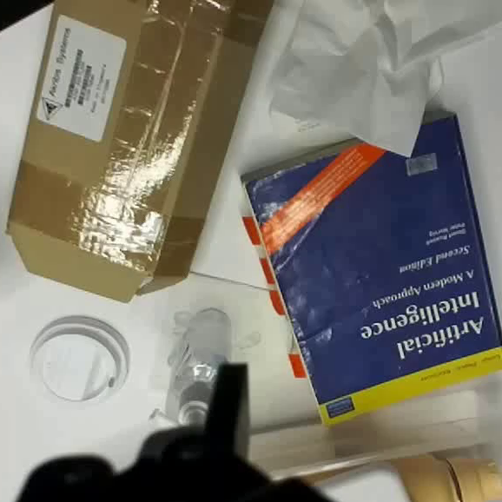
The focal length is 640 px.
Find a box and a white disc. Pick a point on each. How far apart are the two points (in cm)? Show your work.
Box: pixel (138, 129), depth ~ 48.0 cm
White disc: pixel (79, 358), depth ~ 58.6 cm
Gap in the image plane ~ 19.7 cm
Depth gap = 58.6 - 48.0 = 10.6 cm
Straight-line distance = sqrt(gap in the image plane**2 + depth gap**2) = sqrt(19.7**2 + 10.6**2) = 22.4 cm
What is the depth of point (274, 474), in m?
0.58
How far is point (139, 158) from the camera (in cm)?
48.7
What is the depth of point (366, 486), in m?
0.52
